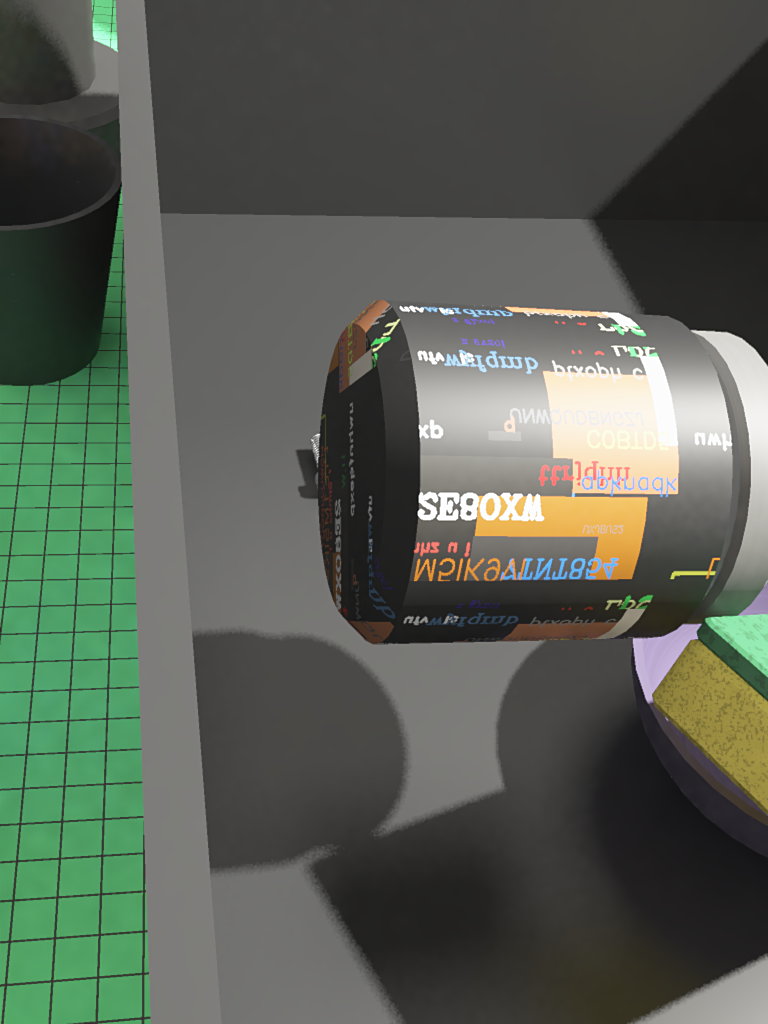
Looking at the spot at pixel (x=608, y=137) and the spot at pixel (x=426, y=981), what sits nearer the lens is the spot at pixel (x=426, y=981).
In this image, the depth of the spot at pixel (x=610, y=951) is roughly 34 cm.
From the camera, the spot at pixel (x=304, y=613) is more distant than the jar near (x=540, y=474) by 17 cm.
